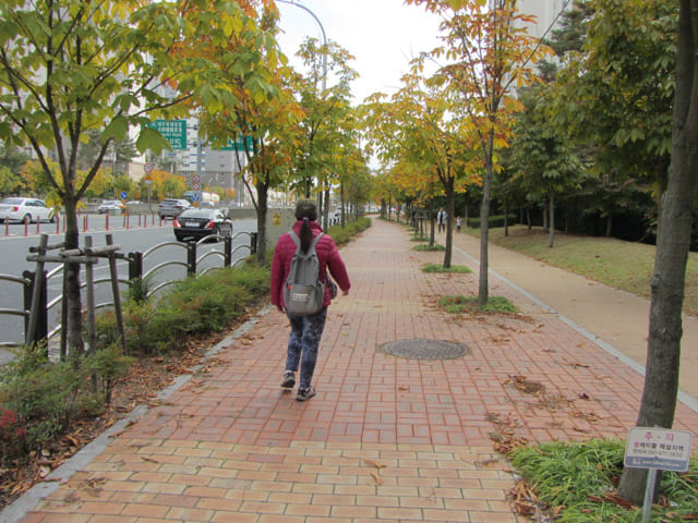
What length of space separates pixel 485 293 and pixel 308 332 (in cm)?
540

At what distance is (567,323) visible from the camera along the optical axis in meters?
8.34

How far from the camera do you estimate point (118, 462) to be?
3.56 meters

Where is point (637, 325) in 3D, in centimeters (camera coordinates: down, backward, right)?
(94, -814, 427)

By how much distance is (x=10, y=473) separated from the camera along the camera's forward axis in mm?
3355

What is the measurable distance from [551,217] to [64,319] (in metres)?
20.1

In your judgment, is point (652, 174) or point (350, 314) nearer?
point (350, 314)

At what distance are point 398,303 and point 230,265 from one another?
3354 millimetres

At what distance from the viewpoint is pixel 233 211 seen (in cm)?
6053

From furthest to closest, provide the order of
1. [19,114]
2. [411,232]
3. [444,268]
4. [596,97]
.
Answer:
[411,232]
[444,268]
[596,97]
[19,114]

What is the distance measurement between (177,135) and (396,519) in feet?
55.7

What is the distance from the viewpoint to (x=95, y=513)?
9.77 ft

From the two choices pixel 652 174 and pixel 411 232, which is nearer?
pixel 652 174

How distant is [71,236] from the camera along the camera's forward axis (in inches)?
182

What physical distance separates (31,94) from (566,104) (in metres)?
9.13

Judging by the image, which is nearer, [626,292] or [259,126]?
[259,126]

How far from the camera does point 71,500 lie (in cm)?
311

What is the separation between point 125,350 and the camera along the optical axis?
16.6 ft

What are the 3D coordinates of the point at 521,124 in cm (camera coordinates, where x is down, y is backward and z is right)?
(-542, -2178, 685)

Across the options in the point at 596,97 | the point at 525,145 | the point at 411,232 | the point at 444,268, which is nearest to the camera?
the point at 596,97

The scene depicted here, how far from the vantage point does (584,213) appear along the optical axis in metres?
25.1

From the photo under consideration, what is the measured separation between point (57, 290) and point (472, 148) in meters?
8.50

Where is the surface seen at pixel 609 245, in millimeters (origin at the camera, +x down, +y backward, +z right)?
(-566, -19672, 9309)
